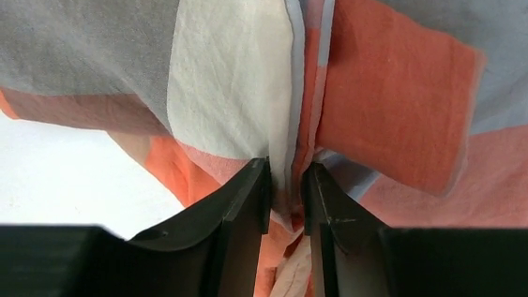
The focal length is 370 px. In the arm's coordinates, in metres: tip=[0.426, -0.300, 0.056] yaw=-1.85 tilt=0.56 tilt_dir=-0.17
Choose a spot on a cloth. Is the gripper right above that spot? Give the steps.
Cloth: at (366, 37)
Where the gripper would land: (285, 169)
Offset right in the image ~ 0.029 m
Offset up in the image ~ 0.053 m
Image right, in the arm's axes = (cos(yaw), sin(yaw)) = (cos(-1.85), sin(-1.85)) = (-0.276, -0.961)
Image up, in the arm's axes = (-sin(yaw), cos(yaw)) = (0.961, -0.276)
Move = offset right * image right + offset up * image up = 0.029 * (-0.276, -0.961) + 0.053 * (0.961, -0.276) = (0.043, -0.042) m
Goal = tip + move = (0.426, -0.300) + (0.043, -0.042) = (0.469, -0.342) m
Length of the move = sqrt(0.043**2 + (-0.042)**2) = 0.060 m
Lined up (within 0.02 m)? 0.060 >= 0.02, so no
